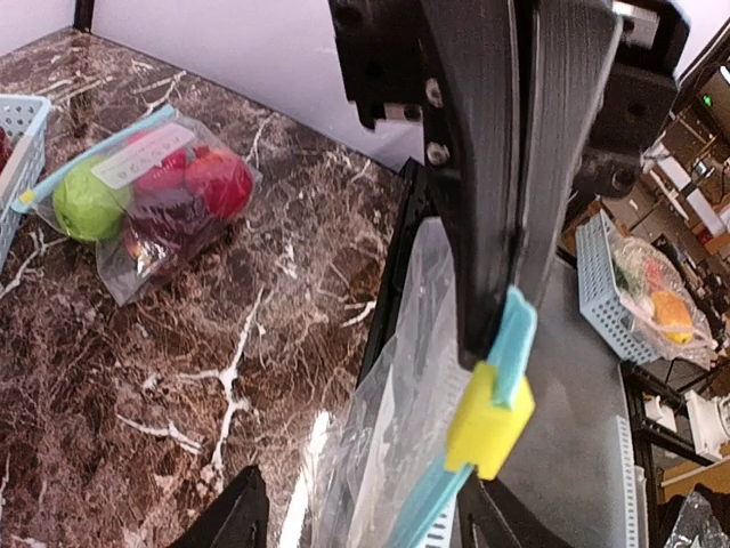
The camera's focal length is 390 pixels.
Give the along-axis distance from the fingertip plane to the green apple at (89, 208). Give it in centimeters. 20.1
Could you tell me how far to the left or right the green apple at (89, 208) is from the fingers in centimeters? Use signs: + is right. -22.0
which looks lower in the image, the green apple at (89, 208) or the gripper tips the gripper tips
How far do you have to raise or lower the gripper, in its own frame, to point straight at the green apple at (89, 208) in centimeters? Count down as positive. -2.9
